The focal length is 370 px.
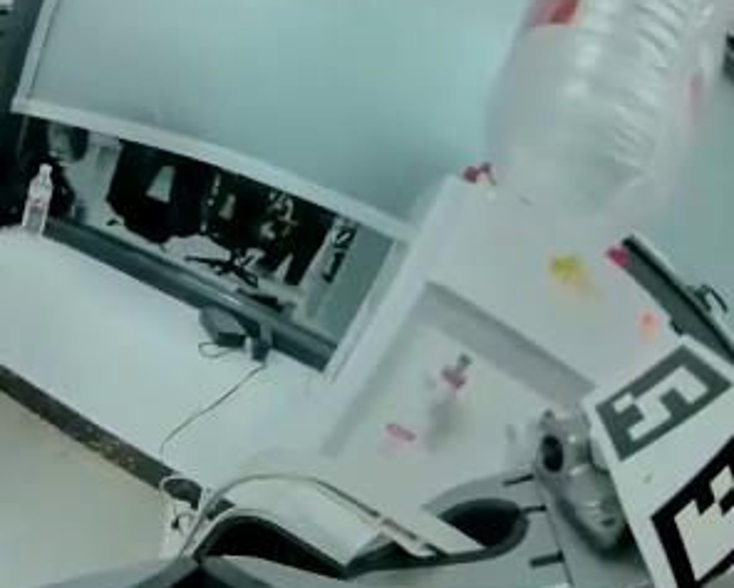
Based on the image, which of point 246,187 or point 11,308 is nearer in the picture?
point 11,308

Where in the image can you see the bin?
(278, 527)

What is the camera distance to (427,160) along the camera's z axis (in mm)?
1001

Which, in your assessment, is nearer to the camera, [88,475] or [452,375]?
[452,375]

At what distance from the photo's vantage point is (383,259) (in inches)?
43.55

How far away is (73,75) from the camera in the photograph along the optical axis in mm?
881

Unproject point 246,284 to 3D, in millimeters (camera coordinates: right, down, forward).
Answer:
(-352, -38, 1106)

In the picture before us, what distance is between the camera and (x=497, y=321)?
0.389 metres

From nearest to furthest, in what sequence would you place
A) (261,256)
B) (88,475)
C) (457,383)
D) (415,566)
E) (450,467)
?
(415,566) → (457,383) → (450,467) → (88,475) → (261,256)

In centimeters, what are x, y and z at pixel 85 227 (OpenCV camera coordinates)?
(-87.0, -26.7, 99.2)

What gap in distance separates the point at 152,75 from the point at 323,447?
108.8cm

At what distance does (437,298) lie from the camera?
0.390m

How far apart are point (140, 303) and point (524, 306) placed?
2.631 ft

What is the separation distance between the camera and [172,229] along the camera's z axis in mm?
1049

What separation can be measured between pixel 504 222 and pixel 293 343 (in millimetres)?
718

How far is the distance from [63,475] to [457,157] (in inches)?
48.75

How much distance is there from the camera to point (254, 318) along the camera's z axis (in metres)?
0.986

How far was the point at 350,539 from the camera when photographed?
0.399 metres
